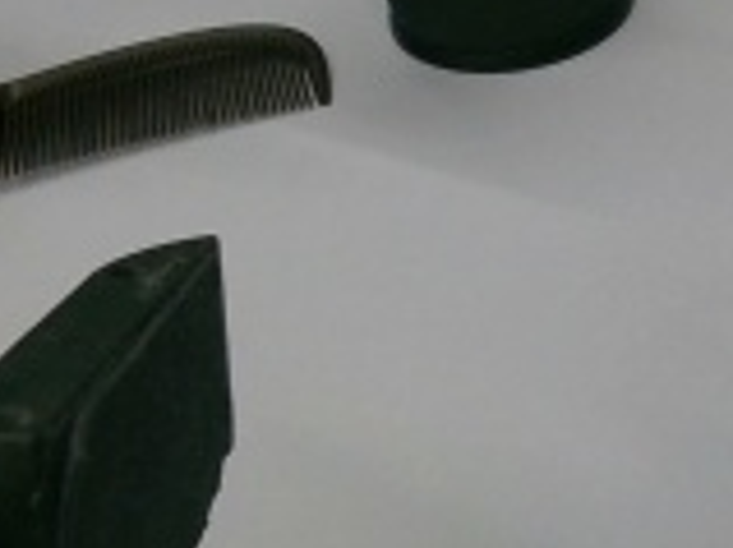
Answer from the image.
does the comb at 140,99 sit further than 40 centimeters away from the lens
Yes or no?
no
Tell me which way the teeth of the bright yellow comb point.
The comb is dark rather than bright yellow, and its teeth point toward the bottom of the photo.
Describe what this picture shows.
A dark comb and the rounded end of a dark green object lie on a plain pale surface, with a dark angular piece, likely part of the gripper, at the lower left.
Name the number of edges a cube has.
A cube has twelve edges.
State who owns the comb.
Can't tell from the photo.
